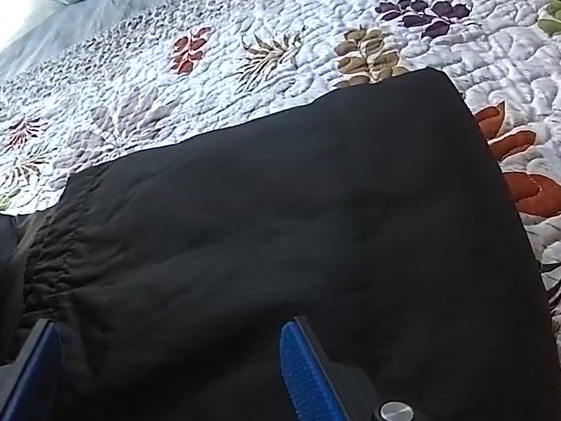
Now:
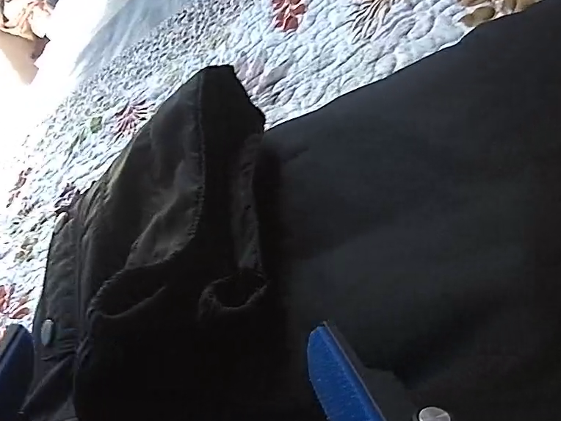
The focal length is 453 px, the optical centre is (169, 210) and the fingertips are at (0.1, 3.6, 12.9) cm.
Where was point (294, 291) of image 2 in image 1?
[135, 293]
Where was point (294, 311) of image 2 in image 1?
[133, 309]
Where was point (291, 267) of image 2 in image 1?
[125, 274]
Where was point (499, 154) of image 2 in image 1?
[323, 196]
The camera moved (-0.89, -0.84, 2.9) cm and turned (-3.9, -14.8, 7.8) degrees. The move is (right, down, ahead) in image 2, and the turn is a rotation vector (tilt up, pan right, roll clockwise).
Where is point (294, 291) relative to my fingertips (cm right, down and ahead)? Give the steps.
Same point in image 1: (135, 293)
Lens distortion: too large to triangulate
Depth by eye ≈ 16.4 cm
Right of the camera ≈ 4.7 cm
Down from the camera ≈ 3.0 cm
From the fingertips = (right, down, depth) - fingertips = (4.7, 3.0, 16.4) - (0.1, 3.6, 12.9) = (4.6, -0.6, 3.5) cm
Would the fingertips close on that exact spot? no
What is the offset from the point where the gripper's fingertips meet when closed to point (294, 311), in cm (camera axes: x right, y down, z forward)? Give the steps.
Same point in image 1: (133, 309)
Lens distortion: too large to triangulate
Depth by eye ≈ 16.0 cm
Right of the camera ≈ 4.6 cm
Down from the camera ≈ 3.7 cm
From the fingertips = (right, down, depth) - fingertips = (4.6, 3.7, 16.0) - (0.1, 3.6, 12.9) = (4.5, 0.1, 3.1) cm
Would the fingertips close on that exact spot? no
